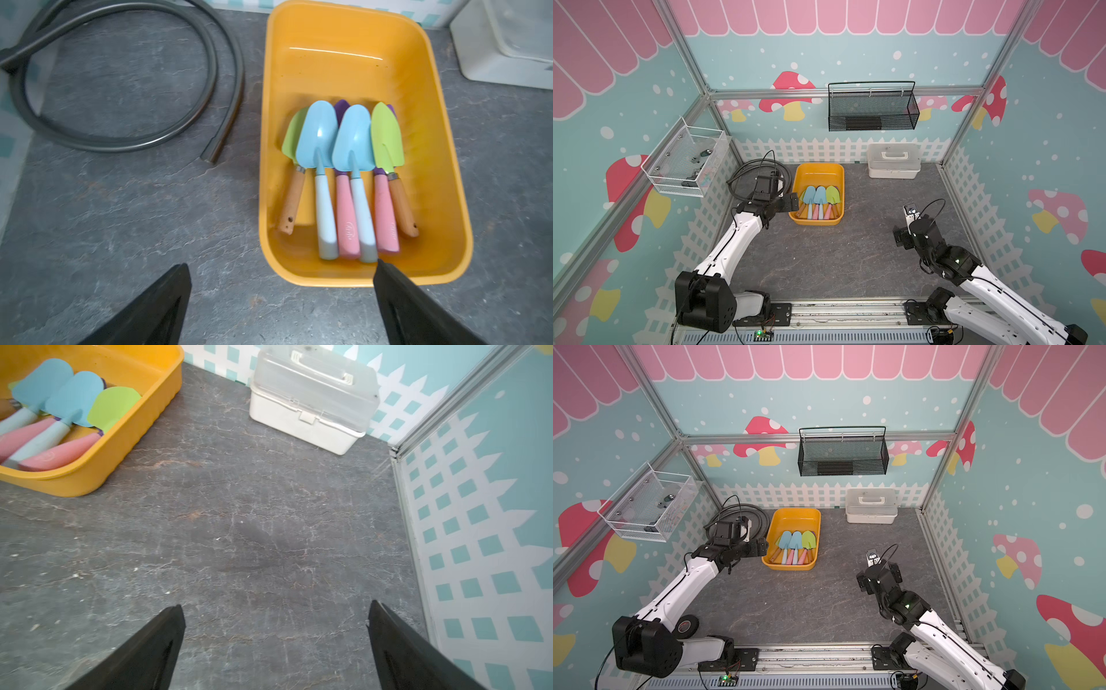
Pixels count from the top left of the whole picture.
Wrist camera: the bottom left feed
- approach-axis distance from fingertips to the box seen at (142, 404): 0.280 m.
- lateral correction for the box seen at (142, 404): Left.
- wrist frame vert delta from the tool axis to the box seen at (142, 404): Up by 0.094 m.
